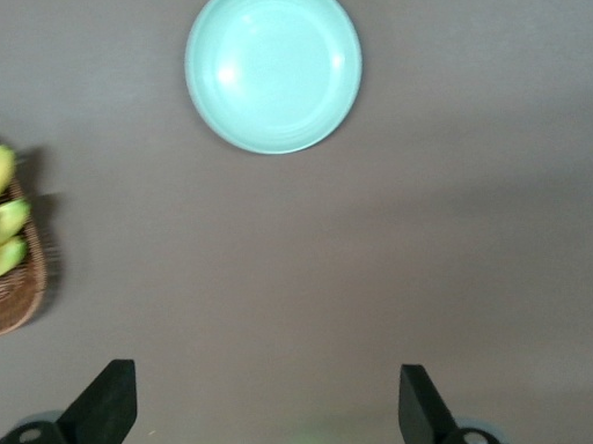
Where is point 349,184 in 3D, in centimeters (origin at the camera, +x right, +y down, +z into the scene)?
(6.8, -4.9, 58.0)

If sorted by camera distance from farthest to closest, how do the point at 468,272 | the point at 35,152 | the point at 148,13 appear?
the point at 468,272, the point at 35,152, the point at 148,13

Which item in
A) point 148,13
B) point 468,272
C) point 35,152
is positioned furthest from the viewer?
point 468,272

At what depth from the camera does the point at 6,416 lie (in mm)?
657

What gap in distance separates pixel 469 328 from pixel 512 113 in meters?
0.301

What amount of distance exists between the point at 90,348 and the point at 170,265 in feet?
0.573

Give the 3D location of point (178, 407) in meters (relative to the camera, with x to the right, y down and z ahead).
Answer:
(-0.174, 0.274, 0.661)

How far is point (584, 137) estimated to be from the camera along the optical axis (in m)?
0.574

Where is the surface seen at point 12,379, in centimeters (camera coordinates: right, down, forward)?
(-40.9, 22.8, 64.1)

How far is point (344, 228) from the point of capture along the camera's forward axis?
595mm

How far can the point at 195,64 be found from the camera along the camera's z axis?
0.516 m

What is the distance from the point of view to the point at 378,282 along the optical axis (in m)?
0.616

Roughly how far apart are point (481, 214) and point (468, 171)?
0.062 metres

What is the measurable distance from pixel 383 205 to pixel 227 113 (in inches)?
9.06

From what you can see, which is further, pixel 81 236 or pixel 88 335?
pixel 88 335

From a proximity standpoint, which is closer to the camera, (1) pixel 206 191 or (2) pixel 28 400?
(1) pixel 206 191

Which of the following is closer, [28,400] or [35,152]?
[35,152]

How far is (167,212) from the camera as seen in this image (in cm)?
58.2

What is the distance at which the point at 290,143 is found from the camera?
0.547 metres

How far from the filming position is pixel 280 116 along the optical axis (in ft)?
1.797

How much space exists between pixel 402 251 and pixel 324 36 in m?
0.292

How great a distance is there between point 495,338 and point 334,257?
0.881 ft

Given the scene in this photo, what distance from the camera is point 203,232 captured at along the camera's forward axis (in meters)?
0.590
